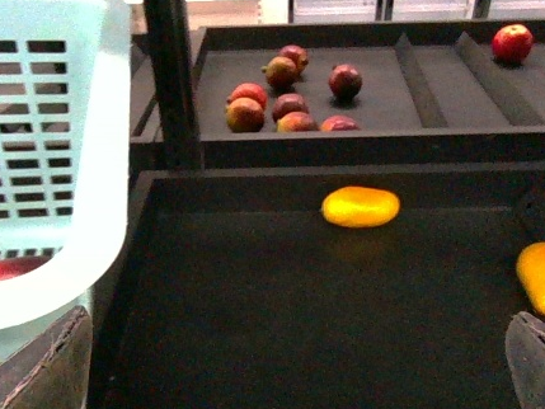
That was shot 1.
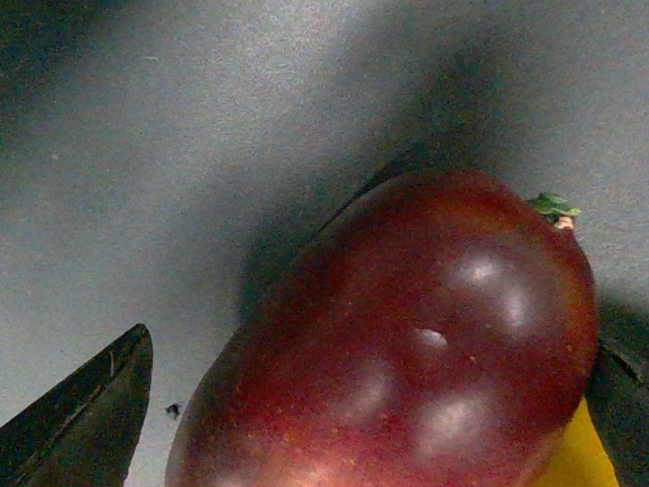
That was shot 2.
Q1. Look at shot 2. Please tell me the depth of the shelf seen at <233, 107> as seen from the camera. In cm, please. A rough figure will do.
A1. 12 cm

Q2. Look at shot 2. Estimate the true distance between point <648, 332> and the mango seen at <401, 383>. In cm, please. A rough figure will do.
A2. 8 cm

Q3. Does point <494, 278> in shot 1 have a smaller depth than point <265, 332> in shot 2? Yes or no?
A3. No

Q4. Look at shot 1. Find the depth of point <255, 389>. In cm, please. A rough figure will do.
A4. 55 cm

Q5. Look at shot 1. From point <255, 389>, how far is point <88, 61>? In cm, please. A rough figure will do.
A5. 38 cm

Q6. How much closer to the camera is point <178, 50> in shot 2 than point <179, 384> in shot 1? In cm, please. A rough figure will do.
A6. 43 cm

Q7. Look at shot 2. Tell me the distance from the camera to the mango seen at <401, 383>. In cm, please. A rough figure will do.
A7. 8 cm

